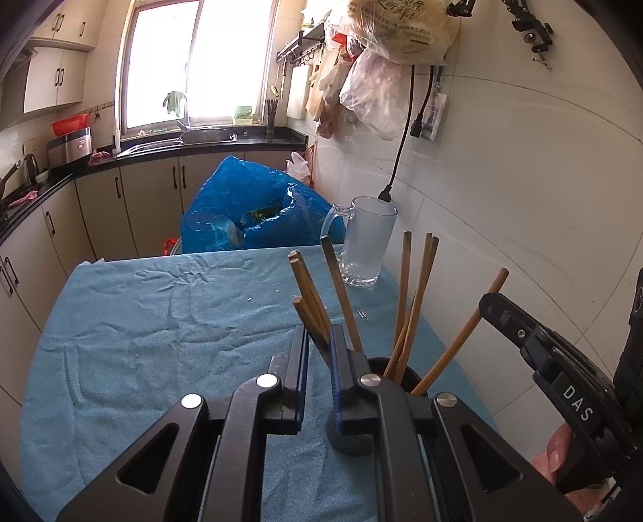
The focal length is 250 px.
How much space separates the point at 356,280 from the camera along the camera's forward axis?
454mm

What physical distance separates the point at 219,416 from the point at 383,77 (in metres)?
0.691

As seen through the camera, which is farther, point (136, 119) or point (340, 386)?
point (136, 119)

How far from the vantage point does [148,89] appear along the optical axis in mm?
1117

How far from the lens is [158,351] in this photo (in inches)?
10.75

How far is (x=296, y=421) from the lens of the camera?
0.066m

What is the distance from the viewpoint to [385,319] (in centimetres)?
39.4

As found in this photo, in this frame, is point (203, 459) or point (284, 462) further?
point (284, 462)

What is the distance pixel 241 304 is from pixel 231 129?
1.609 metres

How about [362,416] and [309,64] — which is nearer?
[362,416]

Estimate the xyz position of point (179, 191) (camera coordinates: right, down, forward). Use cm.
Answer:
(-77.0, -42.7, 115.1)

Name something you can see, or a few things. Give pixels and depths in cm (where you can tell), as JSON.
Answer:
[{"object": "blue cloth", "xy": [160, 321], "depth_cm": 31.4}, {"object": "paper clip", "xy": [361, 313], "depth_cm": 39.6}, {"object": "frosted glass mug", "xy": [368, 240]}, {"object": "blue plastic bag", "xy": [249, 212], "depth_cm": 72.8}]

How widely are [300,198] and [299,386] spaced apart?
0.575 meters

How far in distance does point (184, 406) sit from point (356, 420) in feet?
0.178

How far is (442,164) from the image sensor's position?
17.60 inches

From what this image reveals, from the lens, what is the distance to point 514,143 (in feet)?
0.905

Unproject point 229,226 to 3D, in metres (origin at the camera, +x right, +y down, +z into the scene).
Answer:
(-0.263, -0.125, 0.681)

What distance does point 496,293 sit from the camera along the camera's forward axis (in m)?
0.128
